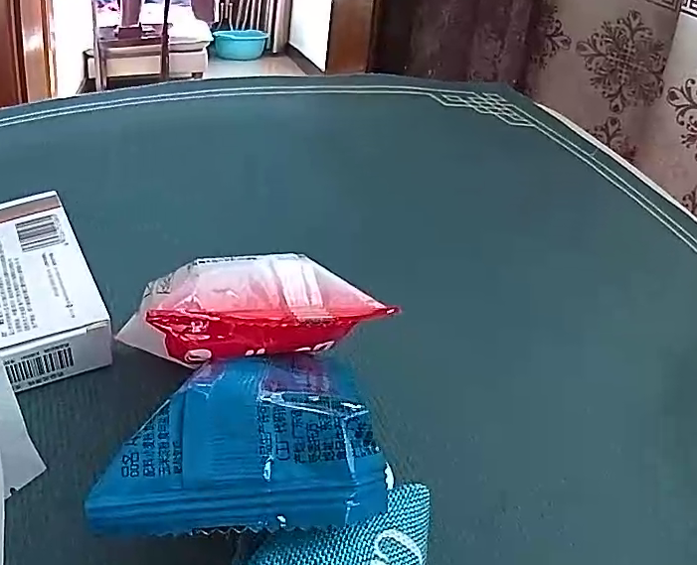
what's the real distance the surface at (233, 349) to the table near (511, 346)
133mm
How far off is the red packet near (262, 321) from the surface at (123, 23)?
2625mm
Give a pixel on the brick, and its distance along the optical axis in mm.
Not in view
Where in the image do you see a blue snack packet, and how far from the camera (in mm)?
(253, 450), 109mm
At which pixel can you see a white box, and how far away, in mm?
(9, 286), 188mm
Are the camera and the surface at (480, 503) less than 200mm apart? Answer yes or no.
Yes
